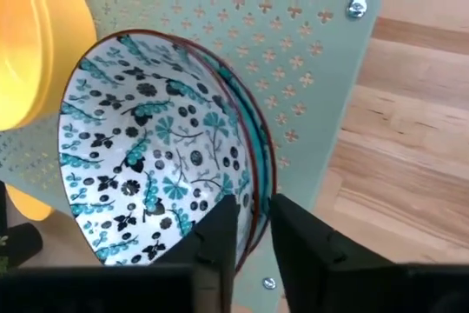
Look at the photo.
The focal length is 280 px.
**Compared with the top patterned bowl near (155, 150), is the yellow bowl near (18, 40) further right or left in the photo?**
left

**Toward the top patterned bowl near (155, 150), does the yellow bowl near (18, 40) need to move up or down in the image?**
down

